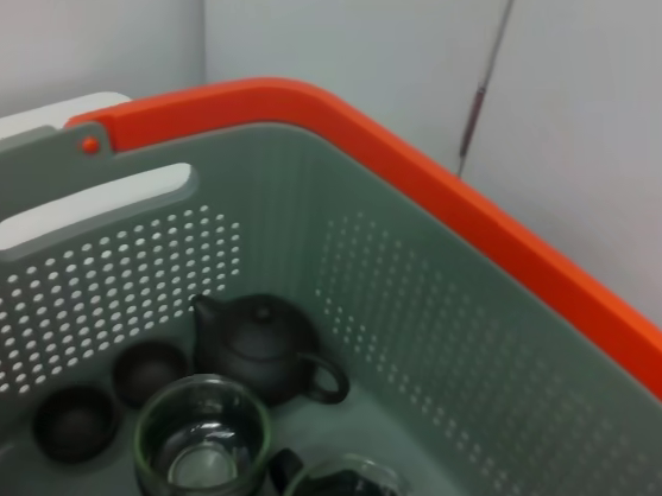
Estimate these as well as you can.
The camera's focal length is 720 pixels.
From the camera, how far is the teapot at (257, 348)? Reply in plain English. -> The z-distance from the camera to the teapot at (257, 348) is 0.437 metres.
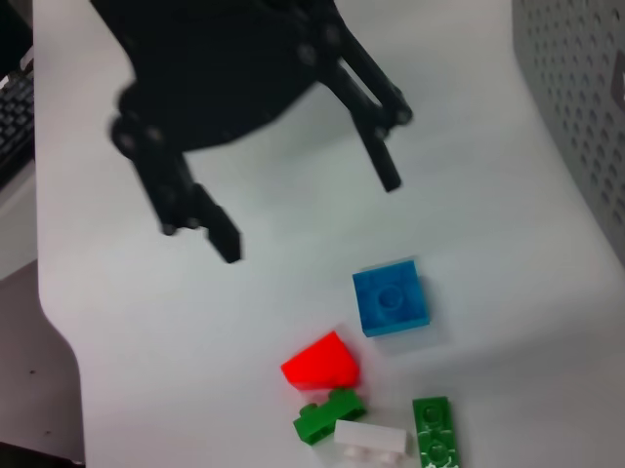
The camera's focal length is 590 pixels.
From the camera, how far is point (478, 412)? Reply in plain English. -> The z-distance from the camera to point (478, 412) is 0.259 metres.
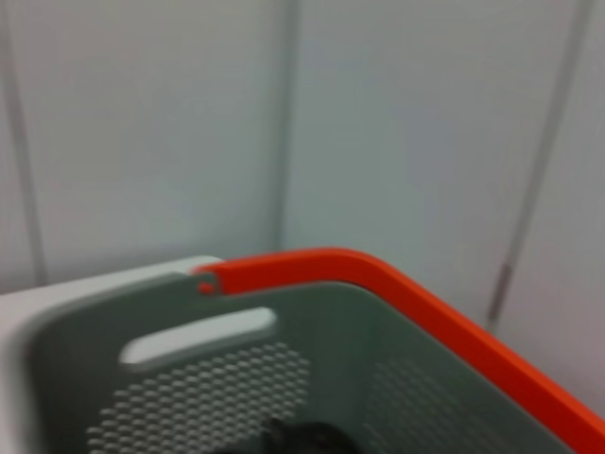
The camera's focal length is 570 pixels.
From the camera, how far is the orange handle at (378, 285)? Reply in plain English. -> The z-distance from the camera to the orange handle at (378, 285) is 0.410 metres.
